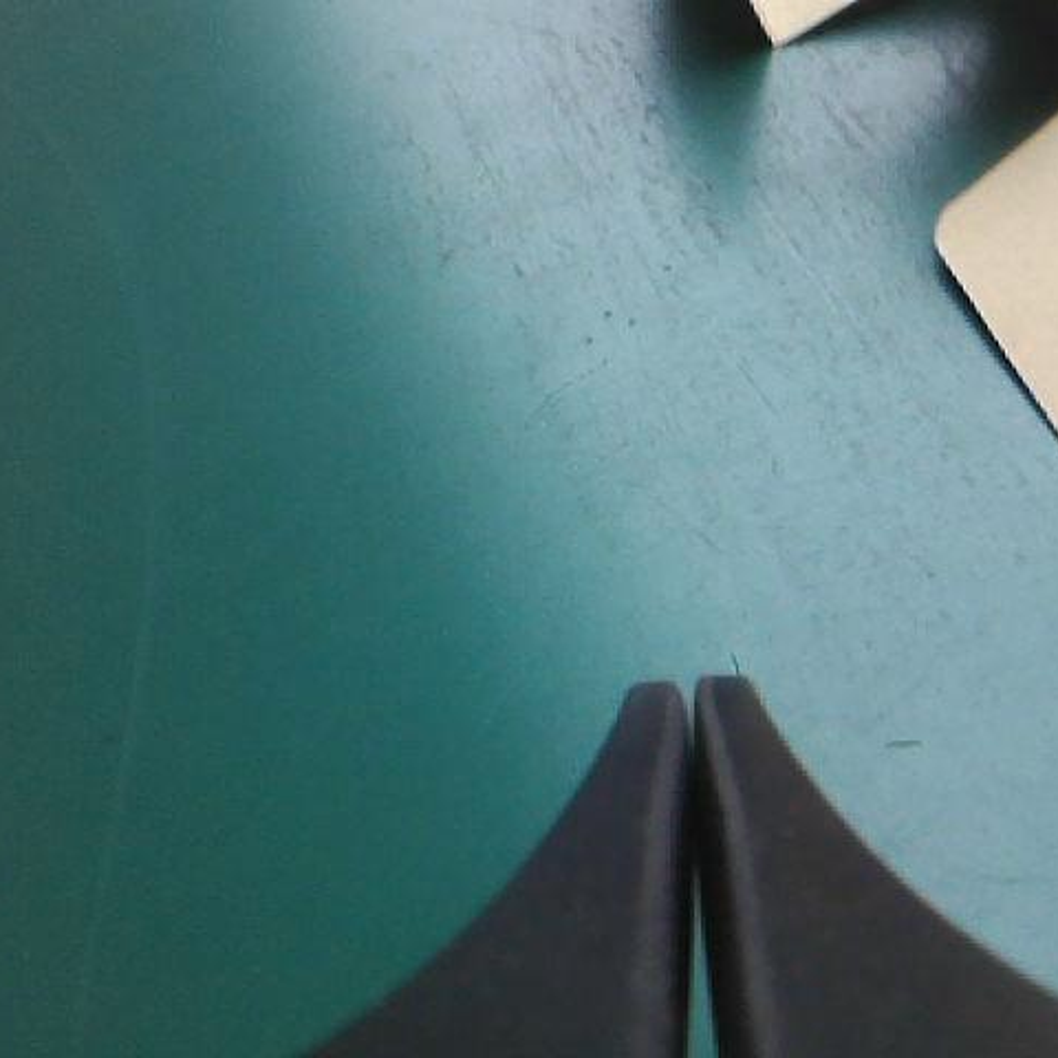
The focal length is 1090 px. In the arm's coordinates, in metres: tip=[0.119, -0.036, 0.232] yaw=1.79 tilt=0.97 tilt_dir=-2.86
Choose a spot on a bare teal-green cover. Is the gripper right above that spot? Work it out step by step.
Bare teal-green cover: at (378, 441)
Where the gripper would land: (757, 1020)
Offset right in the picture ≈ -0.122 m
Offset up in the picture ≈ 0.189 m
Picture right, in the arm's axes = (cos(yaw), sin(yaw)) = (cos(1.79), sin(1.79)) = (-0.217, 0.976)
Picture up, in the arm's axes = (-sin(yaw), cos(yaw)) = (-0.976, -0.217)
Move = offset right × picture right + offset up × picture up = -0.122 × (-0.217, 0.976) + 0.189 × (-0.976, -0.217) = (-0.158, -0.160) m
New position = tip + move = (0.119, -0.036) + (-0.158, -0.160) = (-0.039, -0.196) m
Distance to move = √((-0.158)² + (-0.160)²) = 0.225 m
Lined up (within 0.02 m)? 0.225 ≥ 0.02, so no
